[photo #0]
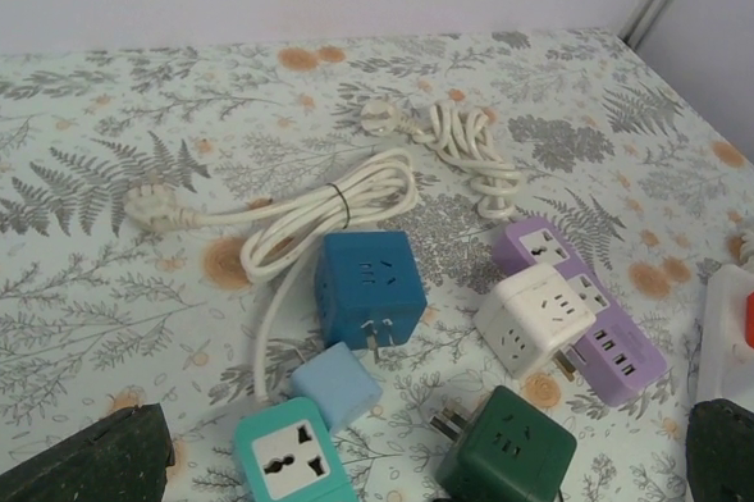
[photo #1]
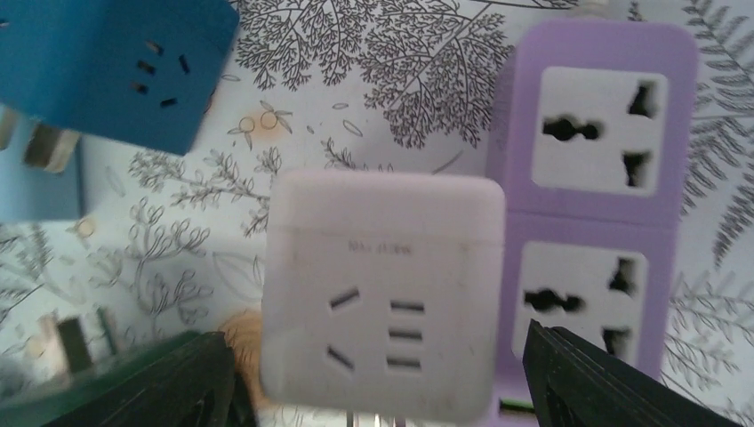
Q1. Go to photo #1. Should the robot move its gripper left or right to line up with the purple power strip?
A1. right

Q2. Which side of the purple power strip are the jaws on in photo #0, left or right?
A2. left

